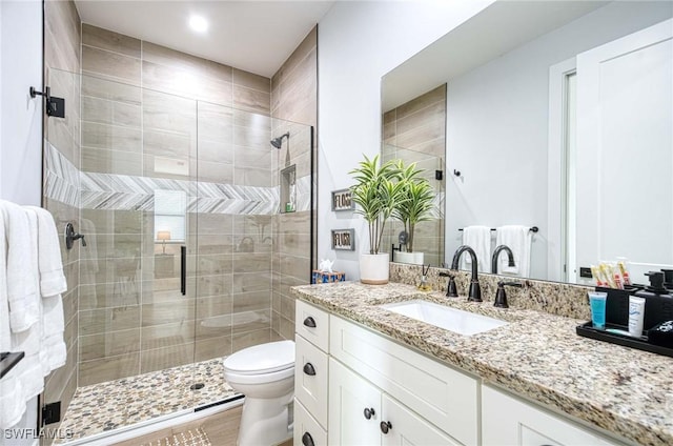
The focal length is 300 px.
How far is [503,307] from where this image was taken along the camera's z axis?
1107 millimetres

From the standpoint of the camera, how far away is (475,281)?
48.7 inches

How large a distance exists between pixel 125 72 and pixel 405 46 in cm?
246

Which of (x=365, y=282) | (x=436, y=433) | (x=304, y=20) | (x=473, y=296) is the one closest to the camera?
(x=436, y=433)

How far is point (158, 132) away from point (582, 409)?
2.94 meters

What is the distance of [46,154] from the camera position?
1659mm

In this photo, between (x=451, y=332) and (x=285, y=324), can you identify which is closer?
(x=451, y=332)

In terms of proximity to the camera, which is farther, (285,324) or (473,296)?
(285,324)

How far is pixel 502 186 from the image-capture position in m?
1.23

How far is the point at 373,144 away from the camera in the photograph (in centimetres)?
182

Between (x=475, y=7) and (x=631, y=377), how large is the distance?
1.38 m

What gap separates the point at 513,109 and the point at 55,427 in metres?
2.83

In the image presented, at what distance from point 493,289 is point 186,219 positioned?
229 cm

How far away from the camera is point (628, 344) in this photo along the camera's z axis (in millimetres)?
718

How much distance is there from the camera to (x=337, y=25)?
2.21 m

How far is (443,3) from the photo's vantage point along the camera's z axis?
140cm

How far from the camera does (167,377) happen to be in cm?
238

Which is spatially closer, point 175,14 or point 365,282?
point 365,282

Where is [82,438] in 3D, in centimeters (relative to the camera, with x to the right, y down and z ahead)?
(-143, 121, 169)

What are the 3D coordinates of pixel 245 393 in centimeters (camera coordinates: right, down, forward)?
(-50, 94, 164)

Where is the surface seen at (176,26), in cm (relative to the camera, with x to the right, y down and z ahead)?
(-132, -162, 248)

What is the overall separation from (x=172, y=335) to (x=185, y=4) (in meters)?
2.59

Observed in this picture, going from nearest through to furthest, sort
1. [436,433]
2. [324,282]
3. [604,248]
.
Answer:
[436,433], [604,248], [324,282]
